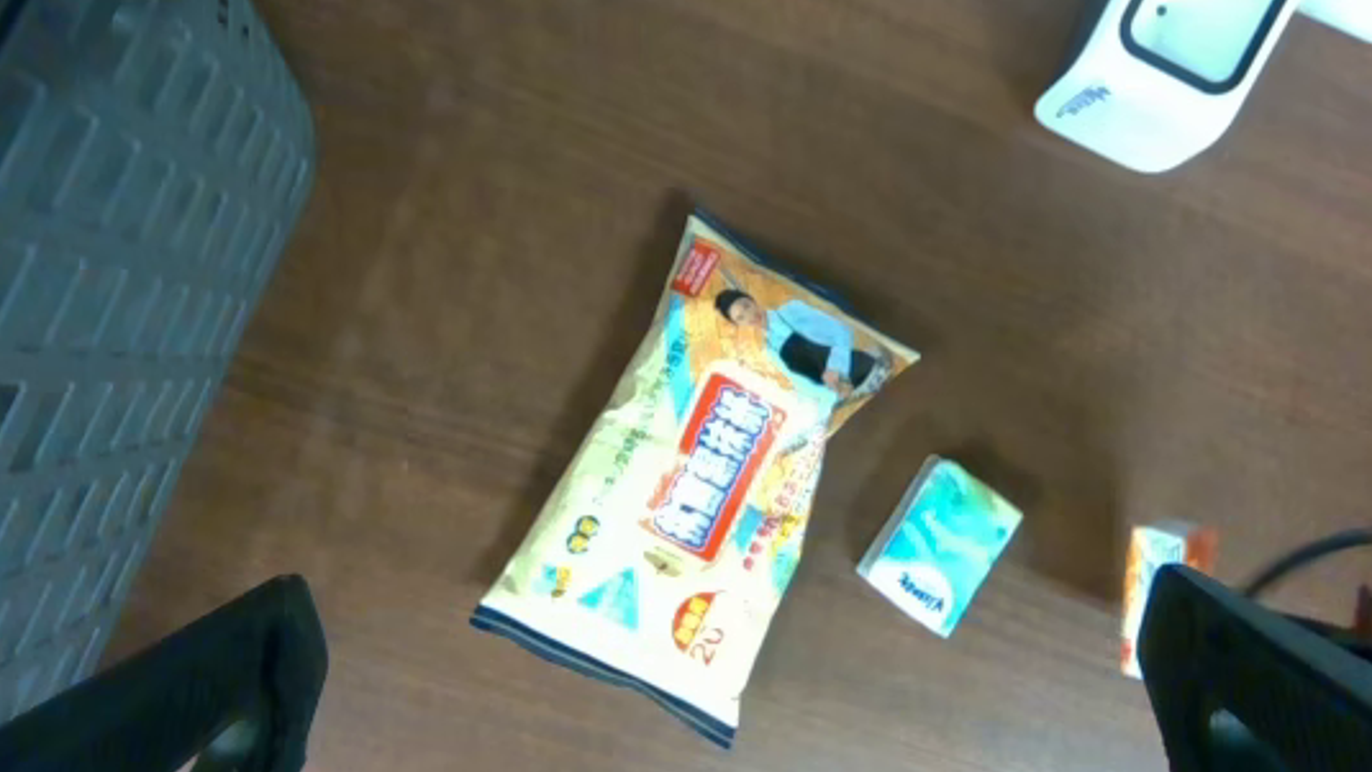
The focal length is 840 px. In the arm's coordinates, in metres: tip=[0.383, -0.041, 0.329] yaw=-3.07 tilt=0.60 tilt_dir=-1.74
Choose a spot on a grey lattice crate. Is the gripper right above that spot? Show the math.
Grey lattice crate: at (116, 150)
Where the gripper would land: (629, 471)
Gap right in the image ≈ -0.152 m
Gap up in the image ≈ 0.095 m
Image right, in the arm's axes = (cos(yaw), sin(yaw)) = (cos(-3.07), sin(-3.07)) = (-0.997, -0.072)
Image up, in the arm's axes = (-sin(yaw), cos(yaw)) = (0.072, -0.997)
Move = gap right × image right + gap up × image up = -0.152 × (-0.997, -0.072) + 0.095 × (0.072, -0.997) = (0.158, -0.084) m
Goal = tip + move = (0.383, -0.041) + (0.158, -0.084) = (0.541, -0.125) m
Distance to move = √(0.158² + (-0.084)²) = 0.179 m
Lined up (within 0.02 m)? 0.179 ≥ 0.02, so no
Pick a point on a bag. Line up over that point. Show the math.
Bag: at (642, 586)
Where the gripper would land: (629, 471)
Gap right in the image ≈ 0.008 m
Gap up in the image ≈ -0.054 m
Image right, in the arm's axes = (cos(yaw), sin(yaw)) = (cos(-3.07), sin(-3.07)) = (-0.997, -0.072)
Image up, in the arm's axes = (-sin(yaw), cos(yaw)) = (0.072, -0.997)
Move = gap right × image right + gap up × image up = 0.008 × (-0.997, -0.072) + (-0.054) × (0.072, -0.997) = (-0.012, 0.053) m
Goal = tip + move = (0.383, -0.041) + (-0.012, 0.053) = (0.371, 0.012) m
Distance to move = √((-0.012)² + 0.053²) = 0.054 m
Already lined up (within 0.02 m)? 0.054 ≥ 0.02, so no
